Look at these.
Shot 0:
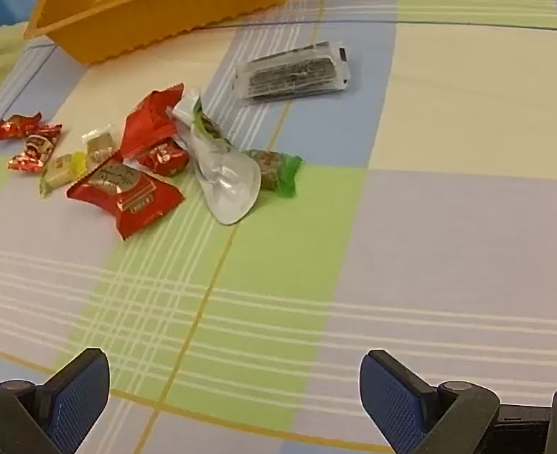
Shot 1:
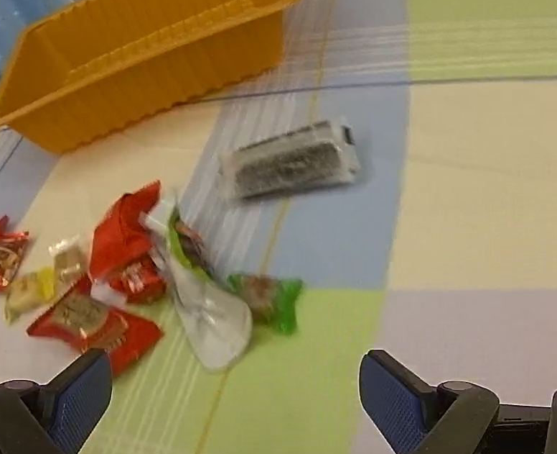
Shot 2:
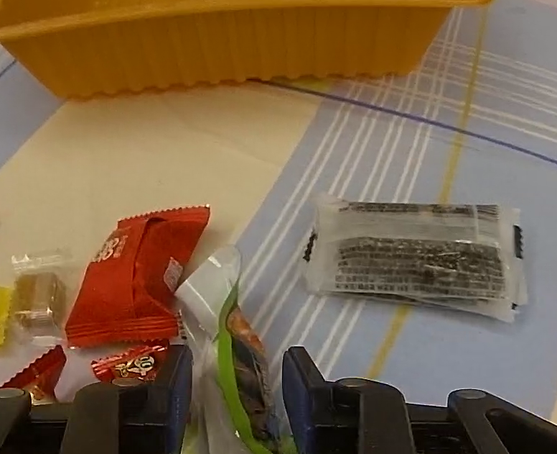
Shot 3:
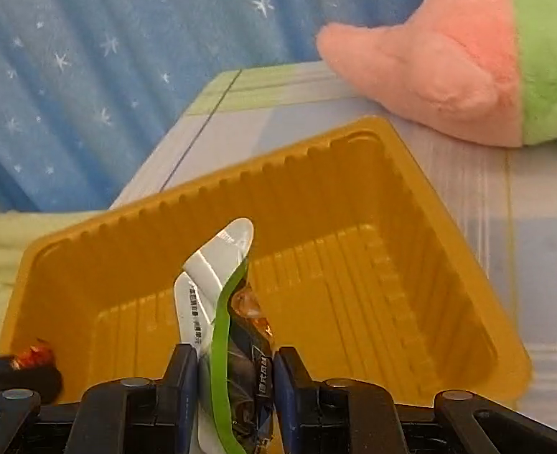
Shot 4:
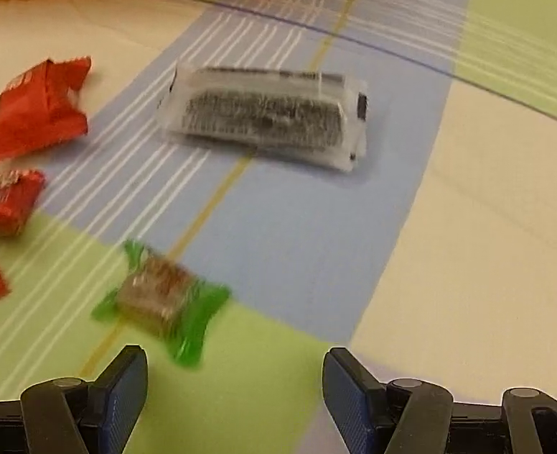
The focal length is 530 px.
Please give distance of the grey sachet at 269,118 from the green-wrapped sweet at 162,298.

About 90 millimeters, straight-line.

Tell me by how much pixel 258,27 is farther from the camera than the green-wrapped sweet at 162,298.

124 millimeters more distance.

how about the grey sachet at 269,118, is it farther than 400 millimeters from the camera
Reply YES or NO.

NO.

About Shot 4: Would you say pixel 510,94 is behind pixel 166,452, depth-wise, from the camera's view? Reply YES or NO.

YES.

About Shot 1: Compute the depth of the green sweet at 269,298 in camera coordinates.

It's roughly 274 millimeters from the lens.

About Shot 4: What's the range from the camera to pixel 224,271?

Close to 194 millimeters.

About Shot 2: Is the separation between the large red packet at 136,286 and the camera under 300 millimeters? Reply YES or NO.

YES.

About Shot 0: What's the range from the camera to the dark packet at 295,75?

Depth: 389 millimeters.

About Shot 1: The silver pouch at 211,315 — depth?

The camera is 282 millimeters from the silver pouch at 211,315.

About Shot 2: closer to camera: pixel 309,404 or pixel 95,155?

Pixel 309,404 is nearer.

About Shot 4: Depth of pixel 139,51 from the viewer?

Estimated at 273 millimeters.

